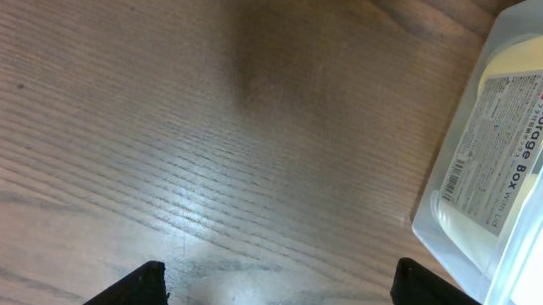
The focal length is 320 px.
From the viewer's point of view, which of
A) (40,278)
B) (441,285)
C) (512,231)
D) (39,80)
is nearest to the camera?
(441,285)

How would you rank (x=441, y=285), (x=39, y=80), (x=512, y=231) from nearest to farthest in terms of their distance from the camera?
(x=441, y=285)
(x=512, y=231)
(x=39, y=80)

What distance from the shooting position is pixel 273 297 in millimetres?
242

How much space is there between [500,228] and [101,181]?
22.9cm

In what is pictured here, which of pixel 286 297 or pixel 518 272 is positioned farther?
pixel 286 297

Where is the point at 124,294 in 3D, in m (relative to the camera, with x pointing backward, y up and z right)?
(-0.072, -0.032, -0.033)

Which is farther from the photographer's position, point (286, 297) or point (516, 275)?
point (286, 297)

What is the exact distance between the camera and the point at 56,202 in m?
0.22

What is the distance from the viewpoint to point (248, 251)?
0.23 metres

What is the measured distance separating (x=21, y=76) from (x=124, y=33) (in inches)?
2.73

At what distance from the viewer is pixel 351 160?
0.23 m

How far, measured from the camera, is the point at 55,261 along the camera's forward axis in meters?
0.23

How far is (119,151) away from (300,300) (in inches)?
6.69

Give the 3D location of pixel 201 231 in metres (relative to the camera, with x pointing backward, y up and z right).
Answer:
(-0.228, -0.056, -0.049)

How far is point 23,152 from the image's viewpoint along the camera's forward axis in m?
0.21

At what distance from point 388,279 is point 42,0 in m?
0.30

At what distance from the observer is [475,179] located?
172mm

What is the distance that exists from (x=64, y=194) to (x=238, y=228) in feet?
0.39

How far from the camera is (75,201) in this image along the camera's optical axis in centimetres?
21.7

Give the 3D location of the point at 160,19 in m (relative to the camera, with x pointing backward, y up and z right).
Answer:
(-0.200, 0.081, -0.067)

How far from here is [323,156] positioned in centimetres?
22.3

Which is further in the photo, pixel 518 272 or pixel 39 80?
pixel 39 80

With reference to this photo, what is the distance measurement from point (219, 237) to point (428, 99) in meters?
0.17
